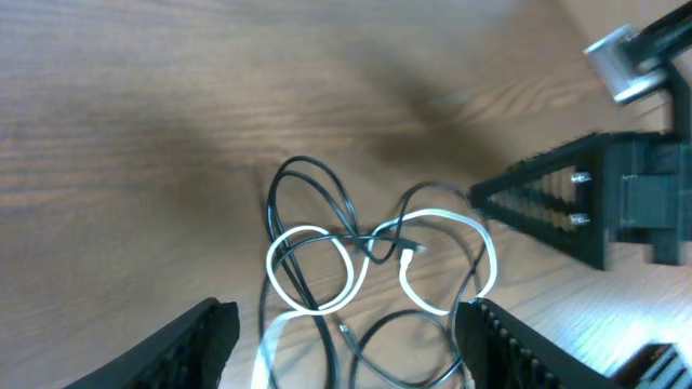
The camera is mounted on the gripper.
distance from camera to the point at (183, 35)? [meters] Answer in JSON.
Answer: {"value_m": 0.396}
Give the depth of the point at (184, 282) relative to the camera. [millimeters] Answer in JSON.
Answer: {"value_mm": 302}
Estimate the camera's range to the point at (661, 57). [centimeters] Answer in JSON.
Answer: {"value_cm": 18.5}
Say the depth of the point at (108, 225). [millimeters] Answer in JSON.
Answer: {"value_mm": 297}
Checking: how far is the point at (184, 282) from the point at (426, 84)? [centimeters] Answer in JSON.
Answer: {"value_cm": 41.4}
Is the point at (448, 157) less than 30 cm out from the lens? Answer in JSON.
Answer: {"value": false}
